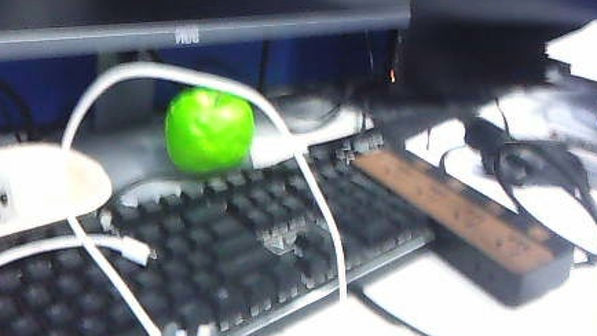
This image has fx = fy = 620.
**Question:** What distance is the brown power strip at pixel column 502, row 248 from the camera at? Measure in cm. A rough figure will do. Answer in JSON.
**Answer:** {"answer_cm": 47}

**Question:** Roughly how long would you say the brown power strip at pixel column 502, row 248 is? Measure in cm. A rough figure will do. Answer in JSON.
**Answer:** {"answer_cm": 19}

